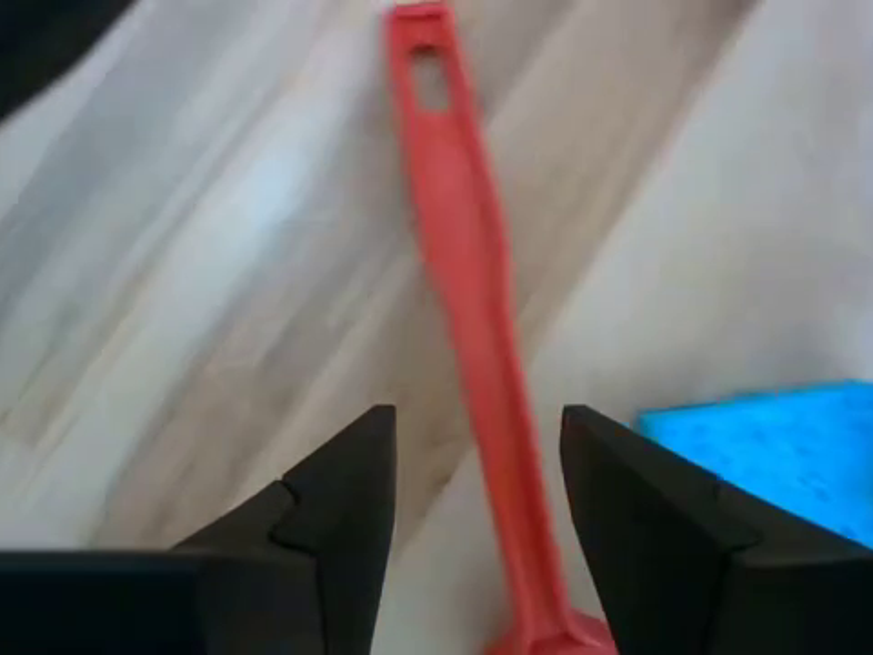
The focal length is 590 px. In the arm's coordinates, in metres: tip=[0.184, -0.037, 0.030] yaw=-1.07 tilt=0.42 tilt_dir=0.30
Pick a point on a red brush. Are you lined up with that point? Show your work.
Red brush: pixel (451, 184)
Spot straight below the gripper: (453, 417)
Offset right in the picture ≈ -0.001 m
Offset up in the picture ≈ 0.059 m
Picture right, in the arm's axes = (cos(yaw), sin(yaw)) = (cos(-1.07), sin(-1.07)) = (0.480, -0.877)
Picture up, in the arm's axes = (-sin(yaw), cos(yaw)) = (0.877, 0.480)
Move = offset right × picture right + offset up × picture up = -0.001 × (0.480, -0.877) + 0.059 × (0.877, 0.480) = (0.051, 0.029) m
Goal = tip + move = (0.184, -0.037) + (0.051, 0.029) = (0.235, -0.008) m
Distance to move = √(0.051² + 0.029²) = 0.059 m
Lined up (within 0.02 m)? 0.059 ≥ 0.02, so no
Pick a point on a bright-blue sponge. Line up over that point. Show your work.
Bright-blue sponge: pixel (799, 444)
Spot straight below the gripper: (453, 417)
Offset right in the picture ≈ 0.086 m
Offset up in the picture ≈ -0.007 m
Picture right, in the arm's axes = (cos(yaw), sin(yaw)) = (cos(-1.07), sin(-1.07)) = (0.480, -0.877)
Picture up, in the arm's axes = (-sin(yaw), cos(yaw)) = (0.877, 0.480)
Move = offset right × picture right + offset up × picture up = 0.086 × (0.480, -0.877) + (-0.007) × (0.877, 0.480) = (0.035, -0.079) m
Goal = tip + move = (0.184, -0.037) + (0.035, -0.079) = (0.219, -0.116) m
Distance to move = √(0.035² + (-0.079)²) = 0.086 m
Lined up before the move (within 0.02 m)? 0.086 ≥ 0.02, so no
